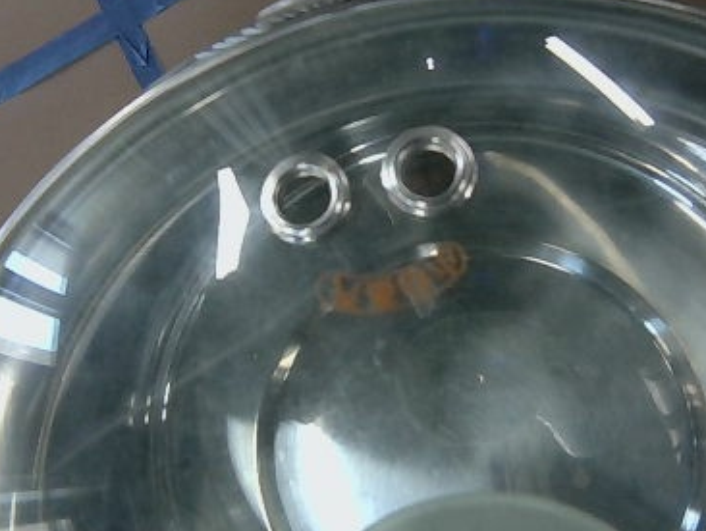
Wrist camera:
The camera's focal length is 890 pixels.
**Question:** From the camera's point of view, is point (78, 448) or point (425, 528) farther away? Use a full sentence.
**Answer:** Out of point (425, 528) and point (78, 448), the one further from the camera is point (78, 448).

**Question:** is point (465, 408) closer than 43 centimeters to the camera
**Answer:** yes

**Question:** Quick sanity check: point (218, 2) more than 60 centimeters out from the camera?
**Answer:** no

